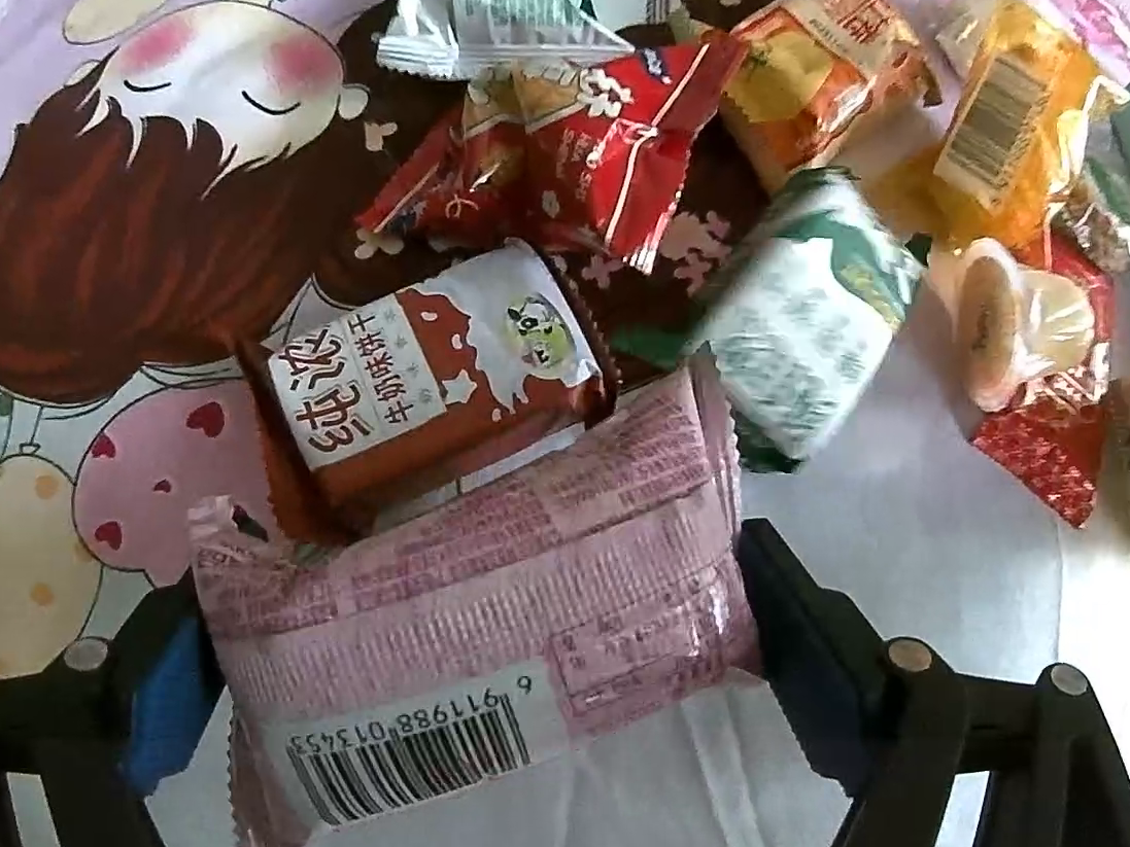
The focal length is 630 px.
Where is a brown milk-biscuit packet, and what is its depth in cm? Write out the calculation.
Position in the image: (423, 384)
Opposite edges: (293, 438), (579, 319)
Size in the image = √((579 − 293)² + (438 − 319)²) = 310 px
Actual size ≈ 6.3 cm
Distance = focal length × actual size / size in the image = 630 × 6.3 / 310 = 12.8 cm
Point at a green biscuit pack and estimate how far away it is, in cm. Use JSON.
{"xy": [805, 327], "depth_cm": 12.4}
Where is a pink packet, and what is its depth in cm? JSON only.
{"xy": [485, 595], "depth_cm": 8.2}
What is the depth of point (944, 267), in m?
0.16
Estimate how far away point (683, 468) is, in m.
0.09
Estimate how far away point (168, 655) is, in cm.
7.2
